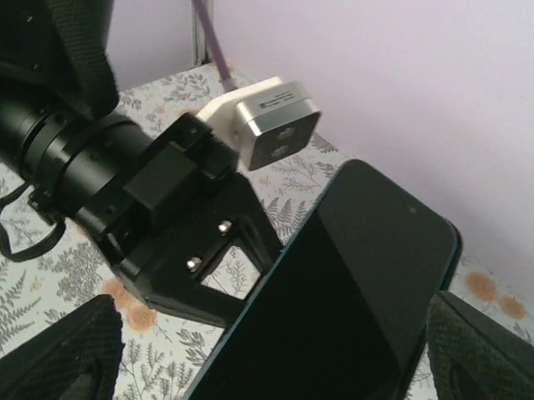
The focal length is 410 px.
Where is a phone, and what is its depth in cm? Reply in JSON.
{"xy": [322, 340], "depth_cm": 16.9}
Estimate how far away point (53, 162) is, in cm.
18.5
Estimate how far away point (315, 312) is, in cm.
17.3
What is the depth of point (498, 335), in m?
0.070
